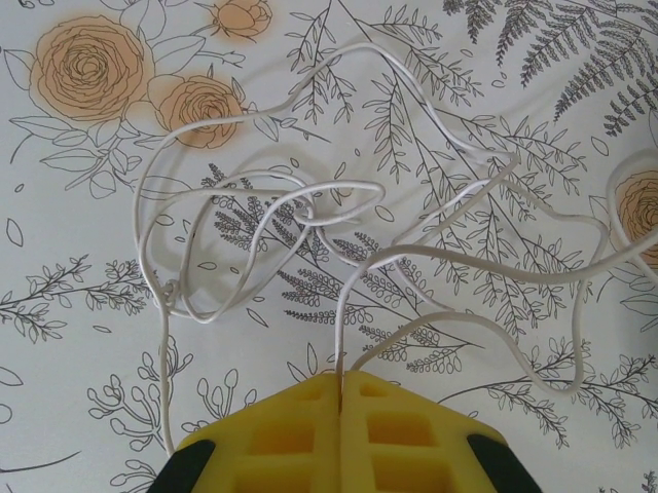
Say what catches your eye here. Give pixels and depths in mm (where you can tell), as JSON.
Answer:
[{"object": "white cable", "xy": [337, 328]}, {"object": "floral tablecloth", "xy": [82, 339], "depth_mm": 127}]

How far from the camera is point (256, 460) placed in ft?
0.195

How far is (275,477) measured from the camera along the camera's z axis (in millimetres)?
61

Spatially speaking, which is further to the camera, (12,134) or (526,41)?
(526,41)

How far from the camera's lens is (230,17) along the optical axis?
0.475ft

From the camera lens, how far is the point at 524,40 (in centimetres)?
15.5

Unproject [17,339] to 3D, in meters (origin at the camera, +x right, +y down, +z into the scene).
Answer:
(-0.100, 0.029, 0.125)

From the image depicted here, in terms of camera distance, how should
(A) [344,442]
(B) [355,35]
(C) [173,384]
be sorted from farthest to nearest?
(B) [355,35] > (C) [173,384] > (A) [344,442]

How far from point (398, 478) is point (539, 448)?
105 mm

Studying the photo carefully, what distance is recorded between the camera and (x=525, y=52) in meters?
0.155

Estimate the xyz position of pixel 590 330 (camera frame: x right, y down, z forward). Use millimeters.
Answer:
(94, 30, 144)

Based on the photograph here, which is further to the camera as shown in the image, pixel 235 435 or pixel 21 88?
pixel 21 88

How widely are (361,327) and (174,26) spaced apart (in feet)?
0.413

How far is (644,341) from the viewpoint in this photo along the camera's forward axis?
146 mm

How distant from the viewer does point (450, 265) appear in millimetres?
142

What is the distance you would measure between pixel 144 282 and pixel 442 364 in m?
0.104

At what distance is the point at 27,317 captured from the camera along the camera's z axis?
0.126 m

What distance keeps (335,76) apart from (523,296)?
4.13 inches
